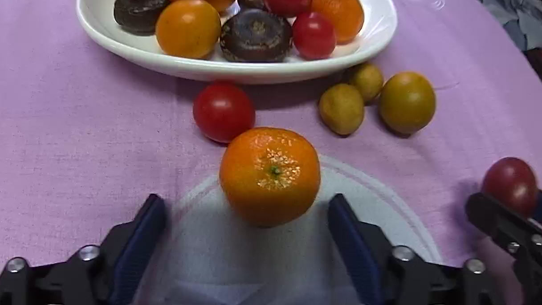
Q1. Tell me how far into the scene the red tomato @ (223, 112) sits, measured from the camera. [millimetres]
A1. approximately 124 millimetres

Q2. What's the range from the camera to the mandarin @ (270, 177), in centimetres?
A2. approximately 10.3 centimetres

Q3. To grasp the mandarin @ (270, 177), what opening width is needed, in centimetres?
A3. approximately 4.2 centimetres

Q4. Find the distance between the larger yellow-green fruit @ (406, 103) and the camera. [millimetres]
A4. approximately 132 millimetres

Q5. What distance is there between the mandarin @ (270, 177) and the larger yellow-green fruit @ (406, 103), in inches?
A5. approximately 3.6 inches

